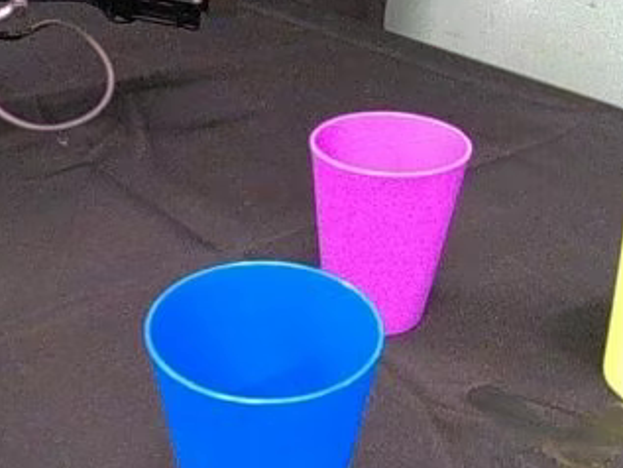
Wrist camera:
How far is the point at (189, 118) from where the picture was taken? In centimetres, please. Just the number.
55.3
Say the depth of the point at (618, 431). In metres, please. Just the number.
0.296
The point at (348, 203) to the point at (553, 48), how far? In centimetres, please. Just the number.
71.0
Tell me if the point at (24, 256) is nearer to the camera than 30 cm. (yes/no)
No.
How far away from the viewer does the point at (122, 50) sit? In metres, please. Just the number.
0.686
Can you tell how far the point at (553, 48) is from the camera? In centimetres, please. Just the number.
93.3
